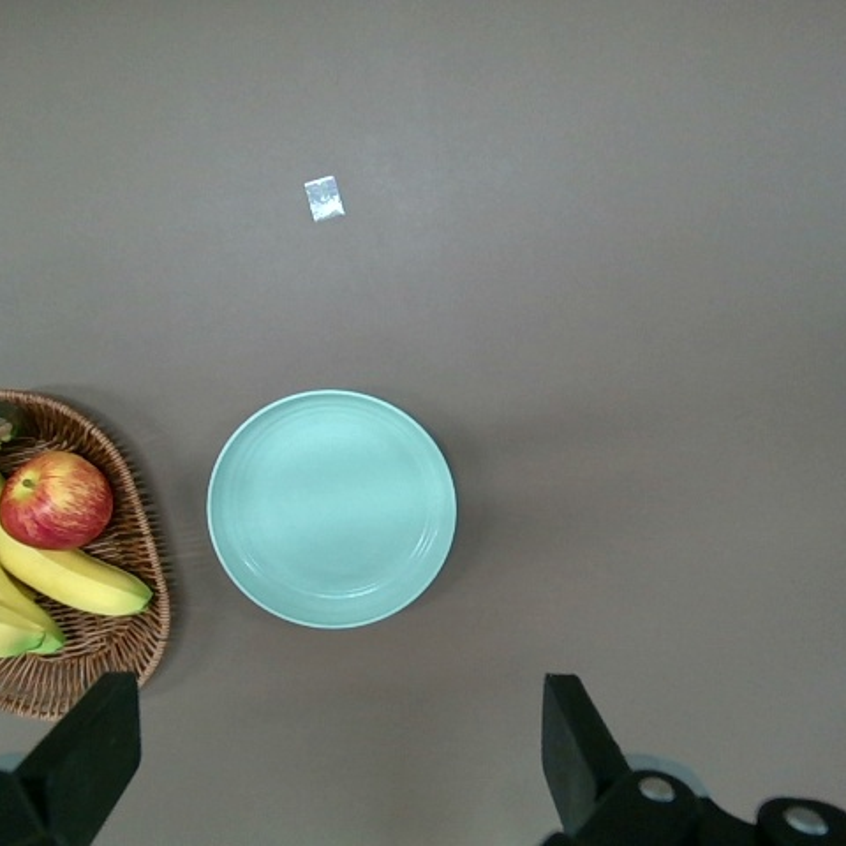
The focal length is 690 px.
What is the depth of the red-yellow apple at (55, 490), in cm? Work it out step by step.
True size ≈ 7.2 cm
Endpoints: (55, 452), (55, 549)
Apparent size = 549 - 452 = 97 px
Depth = focal length * true size / apparent size = 690 * 7.2 / 97 = 51.2 cm
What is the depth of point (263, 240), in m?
0.53
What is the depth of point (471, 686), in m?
0.60
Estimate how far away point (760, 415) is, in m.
0.56
